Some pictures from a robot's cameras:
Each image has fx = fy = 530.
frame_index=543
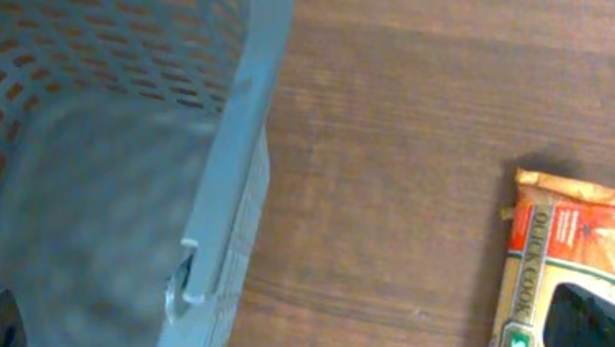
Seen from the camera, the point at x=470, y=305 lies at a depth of 17.7 in.
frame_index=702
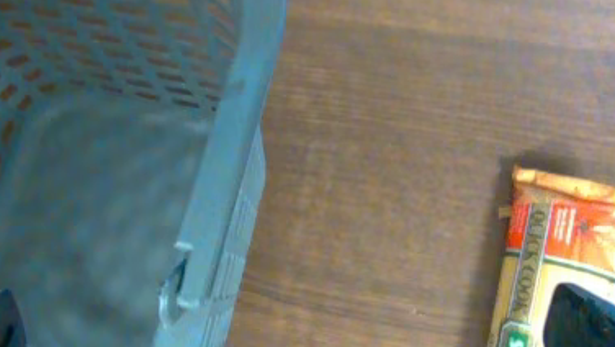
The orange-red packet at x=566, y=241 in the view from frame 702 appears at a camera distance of 16.1 in.
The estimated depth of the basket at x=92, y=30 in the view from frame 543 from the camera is 14.1 in.
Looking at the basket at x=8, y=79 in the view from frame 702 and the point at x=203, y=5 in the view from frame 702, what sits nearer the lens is the point at x=203, y=5 in the view from frame 702.
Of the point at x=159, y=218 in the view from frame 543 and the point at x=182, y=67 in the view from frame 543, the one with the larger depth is the point at x=159, y=218 in the view from frame 543.
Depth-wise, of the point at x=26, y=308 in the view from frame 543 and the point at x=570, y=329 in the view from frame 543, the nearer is the point at x=570, y=329 in the view from frame 543.
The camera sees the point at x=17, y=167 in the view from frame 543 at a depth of 18.5 in.
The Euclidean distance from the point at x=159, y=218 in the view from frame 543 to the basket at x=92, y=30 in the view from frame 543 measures 6.7 in.
